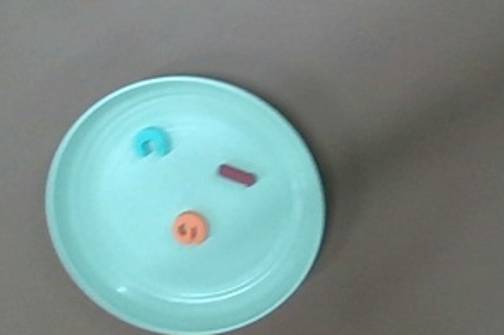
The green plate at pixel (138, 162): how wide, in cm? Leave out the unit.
19.7
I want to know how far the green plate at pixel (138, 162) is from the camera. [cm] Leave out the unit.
48.9
